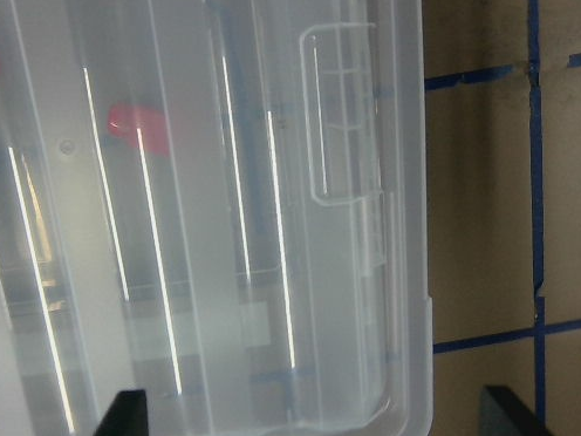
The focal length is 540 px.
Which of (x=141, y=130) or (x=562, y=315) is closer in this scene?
(x=141, y=130)

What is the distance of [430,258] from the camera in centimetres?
48.4

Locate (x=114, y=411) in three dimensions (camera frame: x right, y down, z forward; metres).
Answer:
(-0.043, 0.047, 0.132)

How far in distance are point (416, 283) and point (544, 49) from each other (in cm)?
25.5

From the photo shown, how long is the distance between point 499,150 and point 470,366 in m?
0.205

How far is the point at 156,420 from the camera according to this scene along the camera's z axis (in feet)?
1.242

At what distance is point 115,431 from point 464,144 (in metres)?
0.397

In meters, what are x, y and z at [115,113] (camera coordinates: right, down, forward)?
(-0.114, -0.068, 0.346)

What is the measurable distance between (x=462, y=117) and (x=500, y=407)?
35.2cm

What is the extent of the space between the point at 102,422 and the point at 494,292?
43.8 centimetres

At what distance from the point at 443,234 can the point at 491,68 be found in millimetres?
144

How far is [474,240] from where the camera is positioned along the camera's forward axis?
1.582 feet

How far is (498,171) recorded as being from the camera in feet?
1.527

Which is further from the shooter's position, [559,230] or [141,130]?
[559,230]

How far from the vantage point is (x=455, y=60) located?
43.5 cm

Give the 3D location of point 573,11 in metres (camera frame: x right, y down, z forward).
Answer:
(0.225, -0.165, 0.431)

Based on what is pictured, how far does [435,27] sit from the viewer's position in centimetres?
42.7

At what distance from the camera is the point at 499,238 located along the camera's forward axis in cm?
48.3

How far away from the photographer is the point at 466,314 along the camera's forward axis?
50.2 cm

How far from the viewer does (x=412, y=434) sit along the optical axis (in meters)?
0.326
